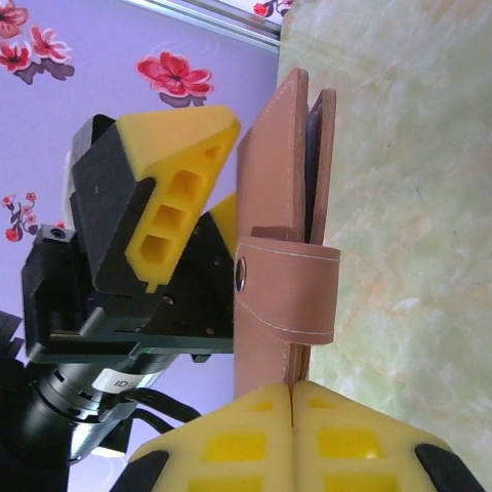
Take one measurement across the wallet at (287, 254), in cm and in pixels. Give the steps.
Real size ≈ 7.5 cm
Edges: (287, 76), (287, 383)
Size in pixels = 383 − 76 = 307 px
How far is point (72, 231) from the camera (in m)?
0.167
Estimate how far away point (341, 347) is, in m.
0.388
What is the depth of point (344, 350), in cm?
38.3
